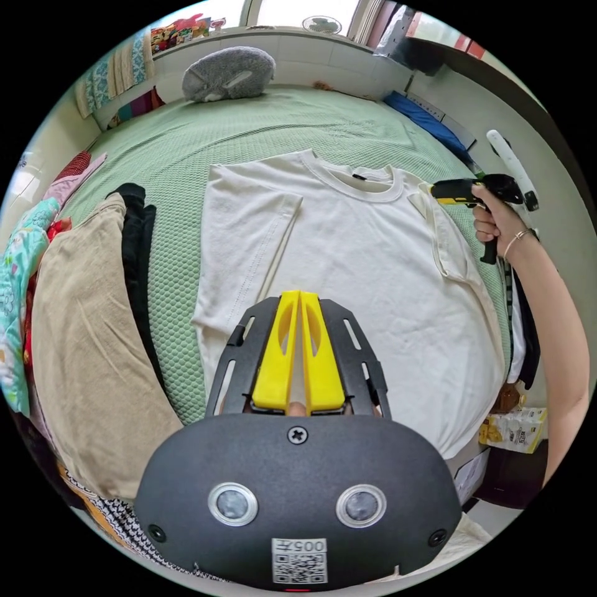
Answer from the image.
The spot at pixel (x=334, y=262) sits 21cm from the camera.
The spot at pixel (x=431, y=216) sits 26cm from the camera.
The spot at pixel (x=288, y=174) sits 22cm from the camera.
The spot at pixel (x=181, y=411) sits 14cm from the camera.
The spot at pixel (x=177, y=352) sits 16cm from the camera.
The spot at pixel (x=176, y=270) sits 17cm from the camera.
